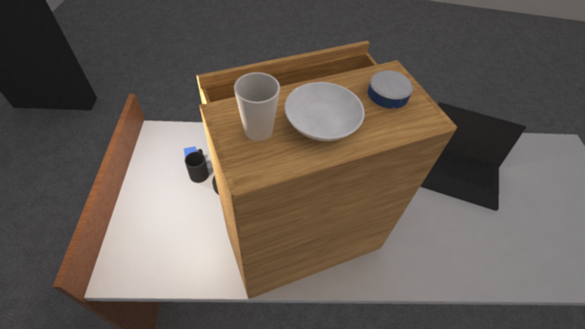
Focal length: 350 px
Prompt: camera to the mug at column 199, row 171 distance pls
Response: 1.20 m

Prompt: camera to the cup at column 257, row 111 distance pls
Response: 0.57 m

Prompt: camera to the laptop at column 473, row 157 distance pls
Response: 1.37 m

